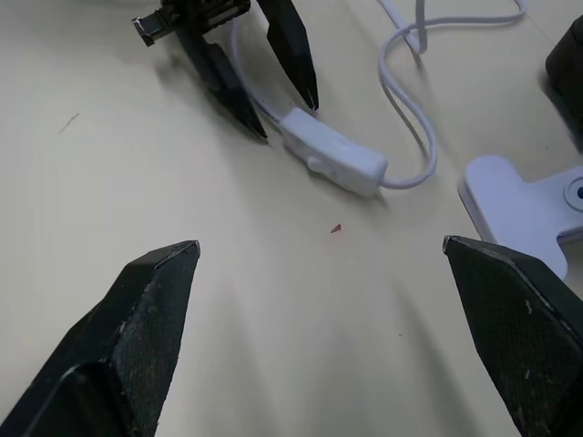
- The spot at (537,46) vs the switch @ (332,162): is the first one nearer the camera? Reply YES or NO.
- NO.
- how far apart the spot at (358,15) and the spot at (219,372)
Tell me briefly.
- About 25.8 centimetres.
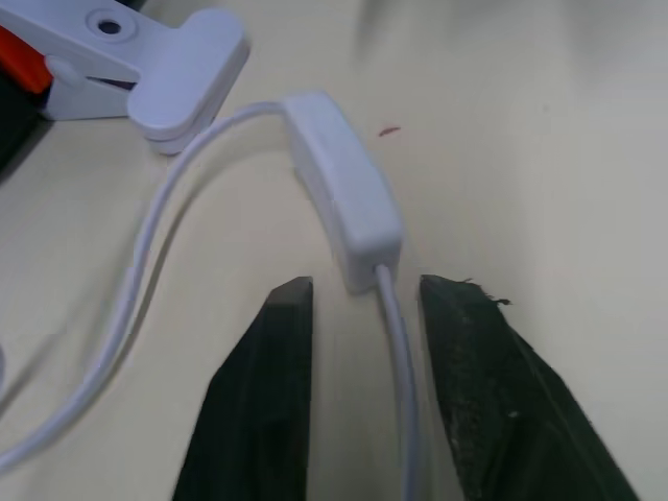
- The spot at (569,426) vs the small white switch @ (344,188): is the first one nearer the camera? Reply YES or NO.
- YES.
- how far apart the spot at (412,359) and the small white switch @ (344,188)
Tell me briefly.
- About 4.3 centimetres.
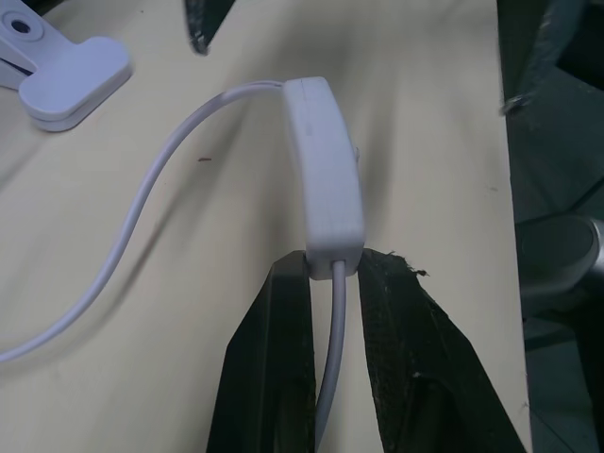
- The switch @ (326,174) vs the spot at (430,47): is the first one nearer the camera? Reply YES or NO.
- YES.
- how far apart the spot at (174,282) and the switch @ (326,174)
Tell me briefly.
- About 9.6 centimetres.
